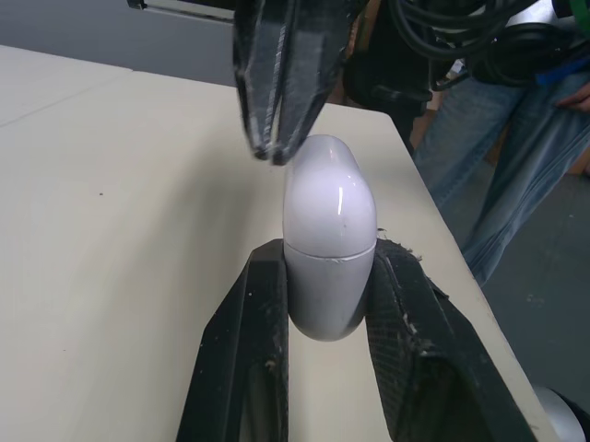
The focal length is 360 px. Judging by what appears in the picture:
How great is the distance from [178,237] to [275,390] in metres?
0.180

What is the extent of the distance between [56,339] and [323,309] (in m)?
0.137

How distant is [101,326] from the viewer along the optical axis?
0.163 meters

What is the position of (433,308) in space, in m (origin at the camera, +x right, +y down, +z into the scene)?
(0.025, 0.016, 0.065)

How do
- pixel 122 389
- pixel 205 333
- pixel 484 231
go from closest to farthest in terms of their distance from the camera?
pixel 205 333, pixel 122 389, pixel 484 231

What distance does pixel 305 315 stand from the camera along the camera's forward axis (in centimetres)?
7.9

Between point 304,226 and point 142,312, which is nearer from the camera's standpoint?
point 304,226

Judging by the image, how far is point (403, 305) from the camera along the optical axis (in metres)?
0.065

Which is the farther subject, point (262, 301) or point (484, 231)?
point (484, 231)

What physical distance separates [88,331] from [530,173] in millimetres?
977

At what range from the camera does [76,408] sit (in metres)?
0.133

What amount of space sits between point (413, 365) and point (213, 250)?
174mm

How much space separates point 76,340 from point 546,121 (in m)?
0.982

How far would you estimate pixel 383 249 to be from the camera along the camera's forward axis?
78mm

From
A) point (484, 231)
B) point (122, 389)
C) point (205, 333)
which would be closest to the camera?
point (205, 333)

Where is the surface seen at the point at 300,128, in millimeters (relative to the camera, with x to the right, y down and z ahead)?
(1, -20, 78)

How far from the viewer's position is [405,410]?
0.064 m

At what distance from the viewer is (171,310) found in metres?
0.177

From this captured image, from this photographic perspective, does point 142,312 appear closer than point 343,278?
No

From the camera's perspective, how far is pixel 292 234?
0.243 feet

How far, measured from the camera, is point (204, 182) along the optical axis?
288 mm

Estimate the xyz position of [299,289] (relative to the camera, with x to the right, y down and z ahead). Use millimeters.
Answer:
(1, 14, 77)

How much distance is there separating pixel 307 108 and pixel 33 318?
162 millimetres
